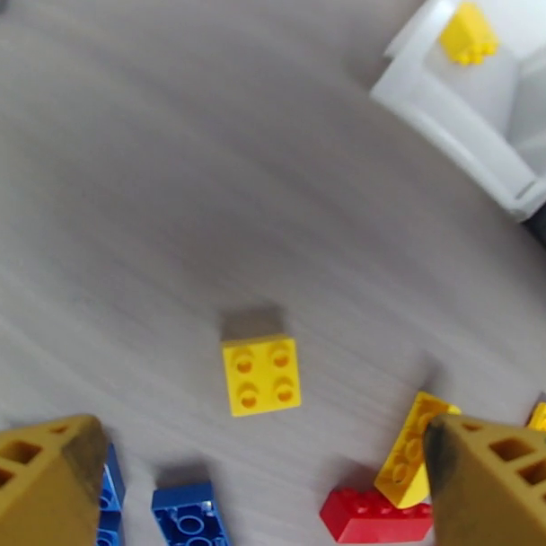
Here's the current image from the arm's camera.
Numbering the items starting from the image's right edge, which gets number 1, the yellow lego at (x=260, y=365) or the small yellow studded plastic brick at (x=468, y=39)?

the small yellow studded plastic brick

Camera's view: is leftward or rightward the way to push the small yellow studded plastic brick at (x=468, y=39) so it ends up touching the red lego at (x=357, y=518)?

leftward

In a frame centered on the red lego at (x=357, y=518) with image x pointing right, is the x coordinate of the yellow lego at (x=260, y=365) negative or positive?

negative

